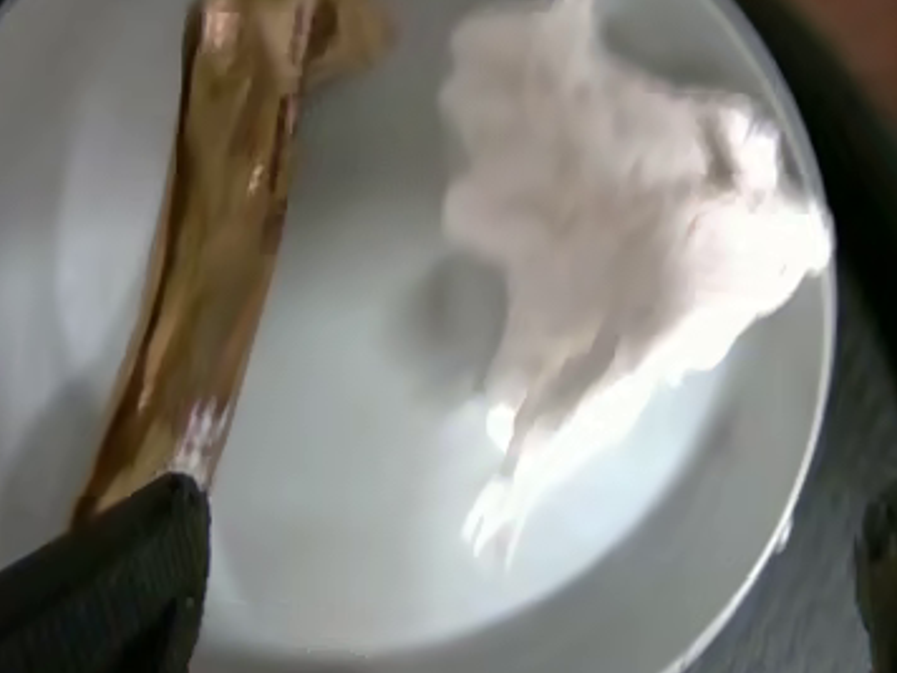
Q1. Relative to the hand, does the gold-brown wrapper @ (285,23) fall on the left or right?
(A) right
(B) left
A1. (B) left

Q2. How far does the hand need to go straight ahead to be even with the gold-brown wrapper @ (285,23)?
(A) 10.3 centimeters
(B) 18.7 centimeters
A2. (A) 10.3 centimeters

